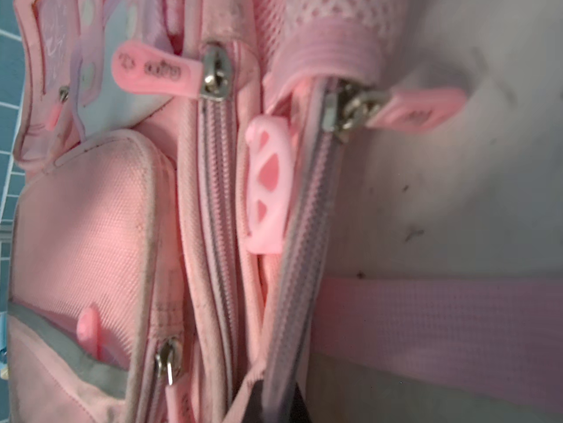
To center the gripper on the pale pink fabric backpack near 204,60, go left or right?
left

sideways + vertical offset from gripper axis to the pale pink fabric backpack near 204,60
left 0.8in and up 3.5in

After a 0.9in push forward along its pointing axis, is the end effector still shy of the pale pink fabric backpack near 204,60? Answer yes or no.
yes

